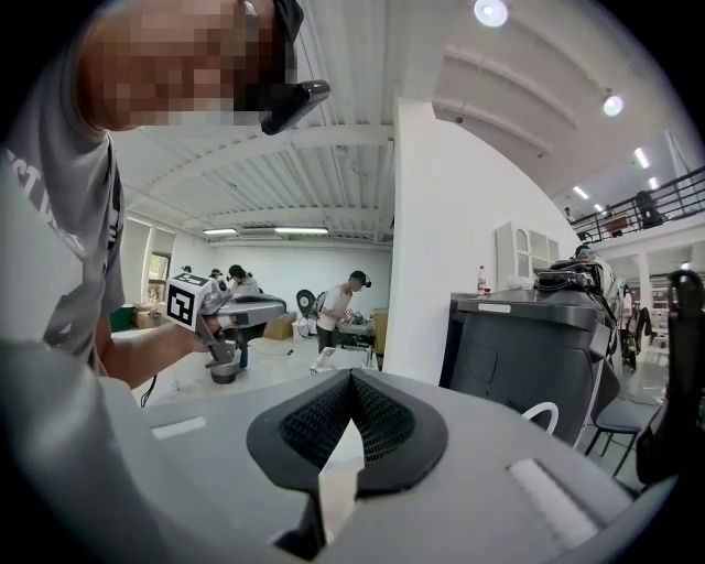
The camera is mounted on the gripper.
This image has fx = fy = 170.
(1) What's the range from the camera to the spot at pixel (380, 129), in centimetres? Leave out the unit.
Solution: 122.7
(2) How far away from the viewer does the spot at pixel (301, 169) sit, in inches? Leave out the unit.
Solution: 70.2
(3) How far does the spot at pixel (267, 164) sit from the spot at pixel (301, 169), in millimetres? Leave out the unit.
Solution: 531
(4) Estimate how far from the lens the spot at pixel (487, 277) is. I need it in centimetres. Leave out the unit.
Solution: 154.2
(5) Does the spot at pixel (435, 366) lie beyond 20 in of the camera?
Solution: yes
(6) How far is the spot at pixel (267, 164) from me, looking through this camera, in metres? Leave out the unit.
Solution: 1.805
